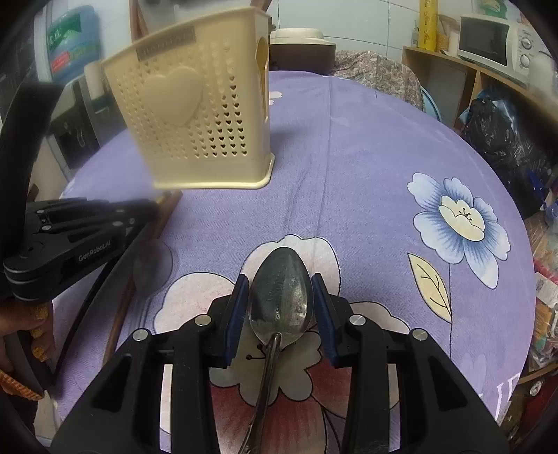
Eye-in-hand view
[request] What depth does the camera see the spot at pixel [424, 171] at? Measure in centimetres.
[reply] 20.5 centimetres.
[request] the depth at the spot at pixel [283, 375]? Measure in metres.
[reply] 0.096 metres.
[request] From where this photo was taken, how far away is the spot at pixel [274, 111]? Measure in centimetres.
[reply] 32.7 centimetres.
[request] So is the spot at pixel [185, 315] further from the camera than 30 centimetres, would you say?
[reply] No.
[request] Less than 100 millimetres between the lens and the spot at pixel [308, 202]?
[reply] No.
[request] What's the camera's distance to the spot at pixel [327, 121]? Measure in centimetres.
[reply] 29.0 centimetres.
